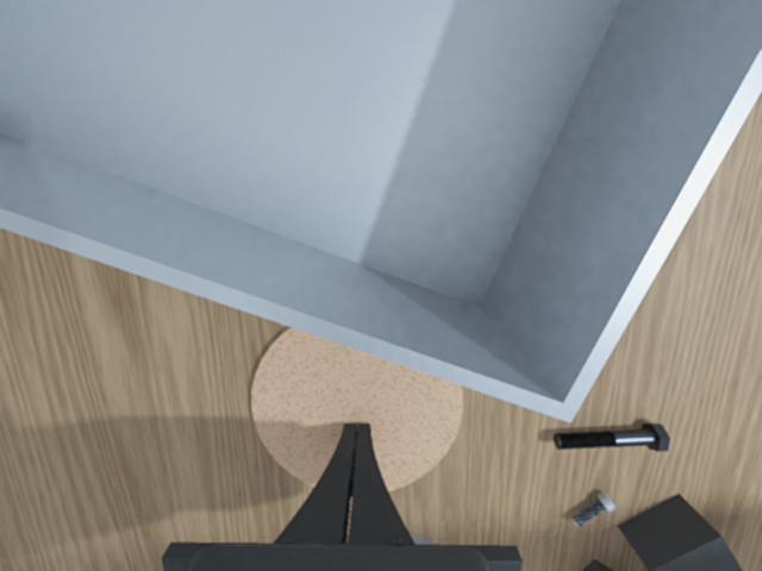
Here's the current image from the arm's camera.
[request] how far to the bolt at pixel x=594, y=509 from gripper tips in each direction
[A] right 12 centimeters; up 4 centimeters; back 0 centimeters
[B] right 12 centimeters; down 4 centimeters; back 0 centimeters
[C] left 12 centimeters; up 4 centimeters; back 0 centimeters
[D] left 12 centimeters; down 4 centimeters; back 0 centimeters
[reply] B
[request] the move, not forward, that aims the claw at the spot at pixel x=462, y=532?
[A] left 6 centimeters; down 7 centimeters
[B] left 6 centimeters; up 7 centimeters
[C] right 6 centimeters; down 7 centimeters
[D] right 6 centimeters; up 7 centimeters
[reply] C
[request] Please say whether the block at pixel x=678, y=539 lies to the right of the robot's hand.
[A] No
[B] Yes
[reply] B
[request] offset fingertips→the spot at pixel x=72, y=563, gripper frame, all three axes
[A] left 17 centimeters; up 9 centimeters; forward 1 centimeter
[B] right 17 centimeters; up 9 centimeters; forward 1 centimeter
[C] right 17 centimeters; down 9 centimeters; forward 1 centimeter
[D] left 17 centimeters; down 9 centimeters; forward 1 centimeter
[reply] D
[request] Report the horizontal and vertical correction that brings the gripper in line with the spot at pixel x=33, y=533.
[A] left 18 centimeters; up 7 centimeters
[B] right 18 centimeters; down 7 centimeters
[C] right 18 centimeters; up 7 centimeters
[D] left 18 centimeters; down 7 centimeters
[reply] D
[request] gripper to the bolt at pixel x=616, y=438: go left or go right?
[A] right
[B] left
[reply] A
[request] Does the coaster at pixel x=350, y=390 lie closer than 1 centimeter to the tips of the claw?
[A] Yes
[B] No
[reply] B
